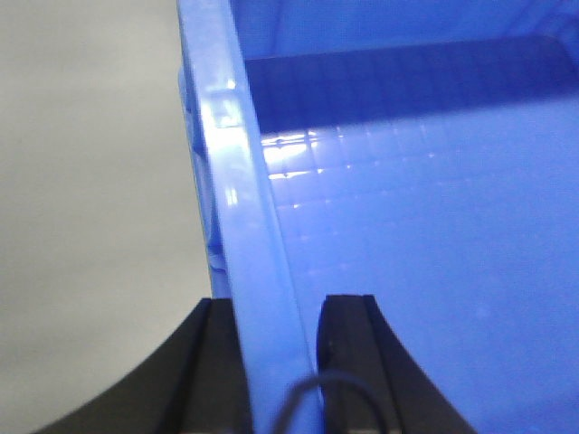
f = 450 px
Give the 3D distance separating point <211, 312> and point <376, 43>. Reply in plain English.
Roughly 11.2 inches in a straight line.
What distance separates point <234, 419> from the camera? Reply in plain English.
2.9 inches, roughly.
Say which is nearer to the lens: point <376, 43> or point <211, 312>. Reply in plain English.
Closer: point <211, 312>
